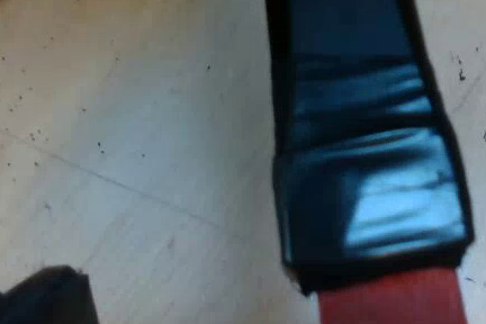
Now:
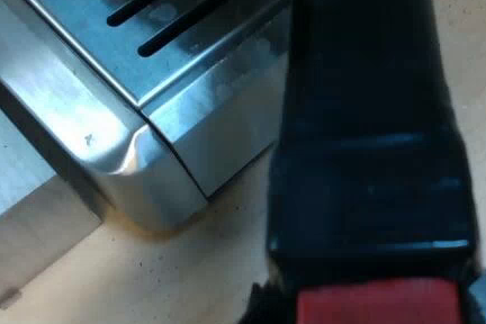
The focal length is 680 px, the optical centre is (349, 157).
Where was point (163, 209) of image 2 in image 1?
out of view
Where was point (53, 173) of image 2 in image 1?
out of view
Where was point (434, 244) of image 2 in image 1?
moved
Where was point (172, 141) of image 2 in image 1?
out of view
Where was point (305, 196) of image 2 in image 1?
moved
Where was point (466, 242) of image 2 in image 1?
on the gripper
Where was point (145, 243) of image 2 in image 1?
out of view
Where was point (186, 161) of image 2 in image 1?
out of view
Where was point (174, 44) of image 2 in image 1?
out of view
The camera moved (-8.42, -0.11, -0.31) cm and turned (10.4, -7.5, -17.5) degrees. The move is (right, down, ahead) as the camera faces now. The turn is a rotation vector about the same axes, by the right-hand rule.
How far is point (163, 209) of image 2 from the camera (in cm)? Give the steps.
Match in image 1: out of view, so can't triangulate
Depth by eye ≈ 22.7 cm
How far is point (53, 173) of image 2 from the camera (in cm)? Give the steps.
Match in image 1: out of view, so can't triangulate
Depth by eye ≈ 20.9 cm
